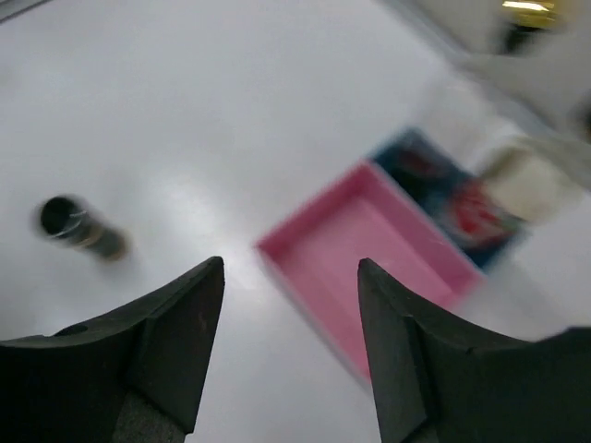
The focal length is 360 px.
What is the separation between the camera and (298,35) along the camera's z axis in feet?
1.737

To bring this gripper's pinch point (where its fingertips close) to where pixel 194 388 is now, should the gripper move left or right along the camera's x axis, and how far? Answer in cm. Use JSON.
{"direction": "left", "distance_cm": 2.7}

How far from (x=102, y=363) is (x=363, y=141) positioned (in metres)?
0.449

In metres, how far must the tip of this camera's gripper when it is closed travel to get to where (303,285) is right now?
0.264

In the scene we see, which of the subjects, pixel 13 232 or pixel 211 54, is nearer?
pixel 13 232

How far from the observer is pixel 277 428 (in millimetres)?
362

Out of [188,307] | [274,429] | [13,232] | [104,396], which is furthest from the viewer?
[13,232]

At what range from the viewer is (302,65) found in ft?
1.676

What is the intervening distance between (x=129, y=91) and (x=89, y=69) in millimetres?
69

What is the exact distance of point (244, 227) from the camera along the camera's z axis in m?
0.428

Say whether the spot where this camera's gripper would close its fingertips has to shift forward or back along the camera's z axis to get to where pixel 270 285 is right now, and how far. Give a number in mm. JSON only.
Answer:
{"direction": "forward", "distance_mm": 259}

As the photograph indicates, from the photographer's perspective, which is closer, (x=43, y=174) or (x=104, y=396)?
(x=104, y=396)

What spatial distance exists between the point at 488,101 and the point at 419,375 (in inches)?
21.70

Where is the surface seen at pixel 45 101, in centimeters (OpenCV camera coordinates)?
(-33.6, -15.3, 46.6)

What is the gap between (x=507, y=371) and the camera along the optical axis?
0.044 metres

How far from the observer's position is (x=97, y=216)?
421mm

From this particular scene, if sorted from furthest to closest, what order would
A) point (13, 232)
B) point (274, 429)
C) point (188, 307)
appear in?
point (13, 232), point (274, 429), point (188, 307)

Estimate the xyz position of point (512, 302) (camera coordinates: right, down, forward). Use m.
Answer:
(0.244, 0.097, 0.419)

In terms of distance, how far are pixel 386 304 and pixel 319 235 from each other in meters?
0.333

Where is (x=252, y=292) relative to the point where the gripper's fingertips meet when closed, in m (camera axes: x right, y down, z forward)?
(-0.051, 0.063, 0.255)

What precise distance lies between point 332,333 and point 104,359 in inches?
13.83

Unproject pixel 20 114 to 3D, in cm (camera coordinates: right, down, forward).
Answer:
(-36.1, -13.3, 45.7)

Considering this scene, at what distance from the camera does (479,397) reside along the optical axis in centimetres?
5.1

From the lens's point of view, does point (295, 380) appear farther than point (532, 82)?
No

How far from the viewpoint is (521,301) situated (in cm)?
42.0

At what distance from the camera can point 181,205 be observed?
0.432 metres

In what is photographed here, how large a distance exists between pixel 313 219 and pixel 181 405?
1.124ft
